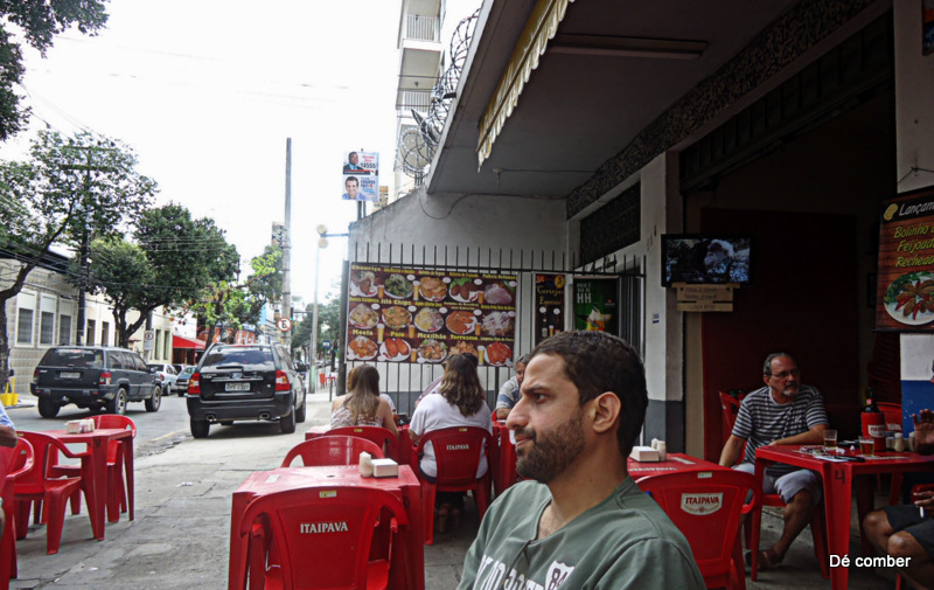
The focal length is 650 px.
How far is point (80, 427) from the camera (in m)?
5.188
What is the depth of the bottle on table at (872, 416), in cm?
382.4
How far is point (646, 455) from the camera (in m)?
3.740
